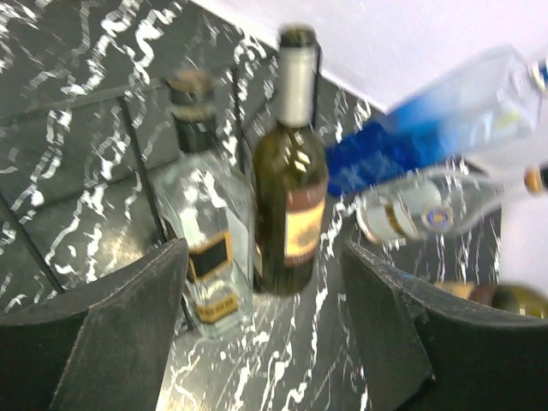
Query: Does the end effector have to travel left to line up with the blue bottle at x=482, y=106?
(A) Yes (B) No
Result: B
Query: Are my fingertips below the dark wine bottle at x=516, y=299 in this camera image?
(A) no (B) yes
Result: A
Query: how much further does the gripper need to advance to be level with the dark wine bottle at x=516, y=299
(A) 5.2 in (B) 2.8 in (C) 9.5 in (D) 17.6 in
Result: B
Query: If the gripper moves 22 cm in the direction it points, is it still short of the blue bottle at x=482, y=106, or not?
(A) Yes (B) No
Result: B
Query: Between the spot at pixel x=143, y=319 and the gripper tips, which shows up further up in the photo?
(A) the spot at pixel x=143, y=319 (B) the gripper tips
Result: B
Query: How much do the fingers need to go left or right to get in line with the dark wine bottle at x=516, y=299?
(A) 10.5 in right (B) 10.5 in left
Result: A
